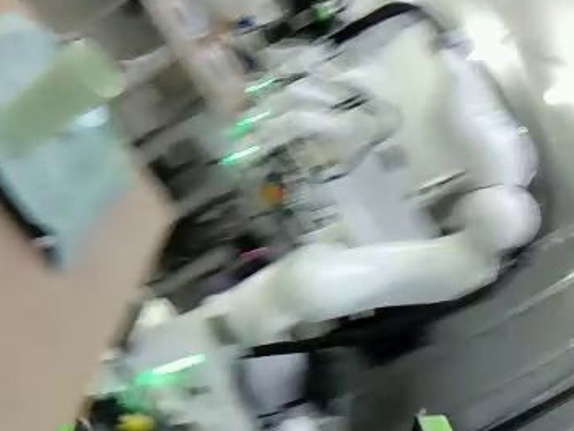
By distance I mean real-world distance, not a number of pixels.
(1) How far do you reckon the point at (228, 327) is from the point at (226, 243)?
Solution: 1615 millimetres
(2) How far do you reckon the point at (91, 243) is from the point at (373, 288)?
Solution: 433 millimetres
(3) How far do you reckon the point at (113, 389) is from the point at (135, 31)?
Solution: 4596 millimetres
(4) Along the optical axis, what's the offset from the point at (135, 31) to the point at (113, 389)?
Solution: -4047 millimetres
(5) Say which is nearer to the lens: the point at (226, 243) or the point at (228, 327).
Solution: the point at (228, 327)
